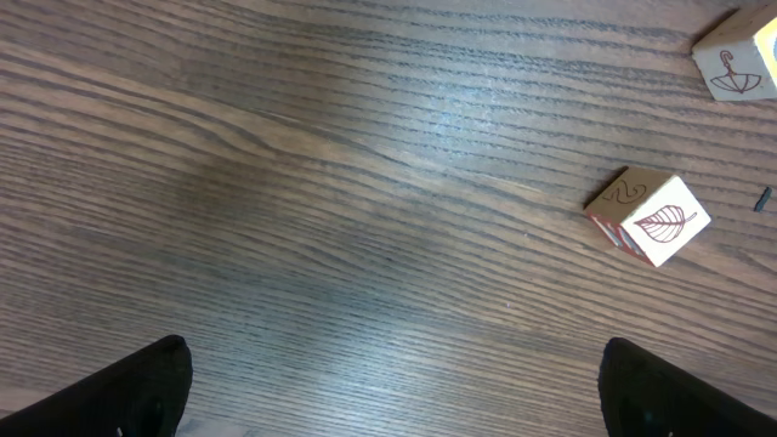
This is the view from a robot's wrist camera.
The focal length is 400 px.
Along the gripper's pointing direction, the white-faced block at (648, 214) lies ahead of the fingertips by eight centimetres.
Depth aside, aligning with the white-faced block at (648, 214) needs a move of eleven centimetres to the right and zero centimetres up.
